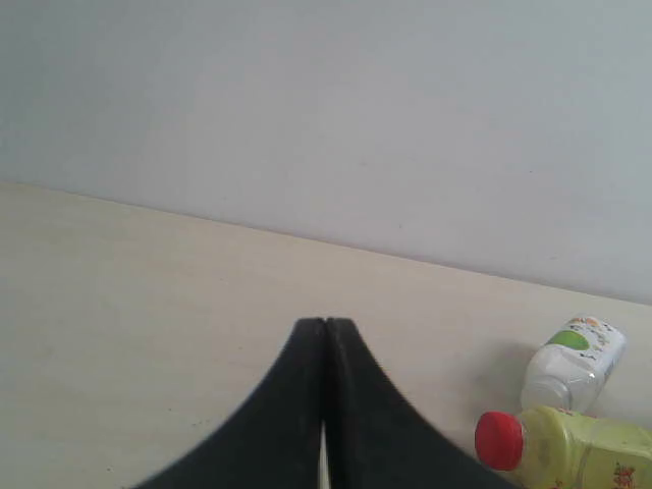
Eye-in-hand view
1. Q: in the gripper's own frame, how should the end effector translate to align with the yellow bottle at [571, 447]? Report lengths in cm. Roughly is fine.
17 centimeters right, 20 centimeters down
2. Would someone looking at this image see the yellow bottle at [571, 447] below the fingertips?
yes
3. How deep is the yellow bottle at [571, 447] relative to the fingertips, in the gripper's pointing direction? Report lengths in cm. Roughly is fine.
17 centimeters
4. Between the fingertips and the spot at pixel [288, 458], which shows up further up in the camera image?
the fingertips
